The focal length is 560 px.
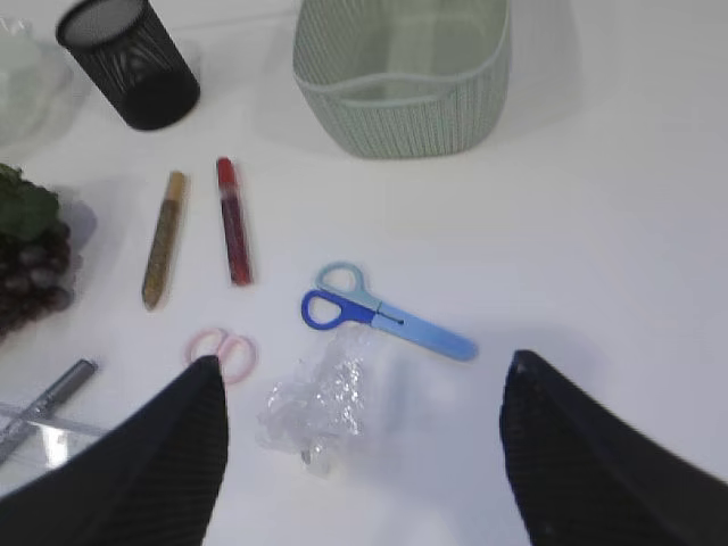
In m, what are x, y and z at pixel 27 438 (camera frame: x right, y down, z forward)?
(-0.230, 0.127, 0.383)

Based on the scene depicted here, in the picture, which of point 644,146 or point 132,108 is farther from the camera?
point 132,108

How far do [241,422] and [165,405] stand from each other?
0.280 m

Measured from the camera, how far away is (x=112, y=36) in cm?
44.5

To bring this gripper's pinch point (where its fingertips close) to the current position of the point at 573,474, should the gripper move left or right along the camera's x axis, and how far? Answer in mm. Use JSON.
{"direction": "right", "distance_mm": 33}

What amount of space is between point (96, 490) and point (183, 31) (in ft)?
2.037

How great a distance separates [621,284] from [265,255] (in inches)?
9.76

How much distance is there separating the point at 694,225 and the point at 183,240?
0.368 meters

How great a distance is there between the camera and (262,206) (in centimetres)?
45.1

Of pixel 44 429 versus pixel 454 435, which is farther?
pixel 44 429

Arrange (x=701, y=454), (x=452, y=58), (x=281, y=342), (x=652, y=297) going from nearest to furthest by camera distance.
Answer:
(x=701, y=454) → (x=652, y=297) → (x=281, y=342) → (x=452, y=58)

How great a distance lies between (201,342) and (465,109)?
0.804 feet

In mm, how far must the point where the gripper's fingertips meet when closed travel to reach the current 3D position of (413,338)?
240

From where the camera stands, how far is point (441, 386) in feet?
1.128

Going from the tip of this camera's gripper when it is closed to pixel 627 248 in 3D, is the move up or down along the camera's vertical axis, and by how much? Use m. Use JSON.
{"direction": "up", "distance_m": 0.028}

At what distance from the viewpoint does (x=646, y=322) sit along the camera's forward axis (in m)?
0.338

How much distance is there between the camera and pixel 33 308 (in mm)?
427

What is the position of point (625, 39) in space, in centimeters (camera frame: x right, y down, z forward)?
(21.2, -17.5, 46.2)

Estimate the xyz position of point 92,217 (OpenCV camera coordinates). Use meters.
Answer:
(-0.236, -0.029, 0.485)

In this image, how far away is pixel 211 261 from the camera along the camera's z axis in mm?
432

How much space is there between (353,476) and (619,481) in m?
0.278

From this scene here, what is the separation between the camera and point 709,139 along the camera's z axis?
0.395m

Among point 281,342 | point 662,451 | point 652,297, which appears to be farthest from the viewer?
point 281,342

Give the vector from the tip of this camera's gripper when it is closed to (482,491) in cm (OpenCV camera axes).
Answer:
(6.5, 10.7, 18.8)

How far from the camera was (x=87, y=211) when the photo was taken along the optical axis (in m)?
0.491

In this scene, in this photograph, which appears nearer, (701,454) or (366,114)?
(701,454)

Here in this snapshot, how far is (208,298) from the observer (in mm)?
414
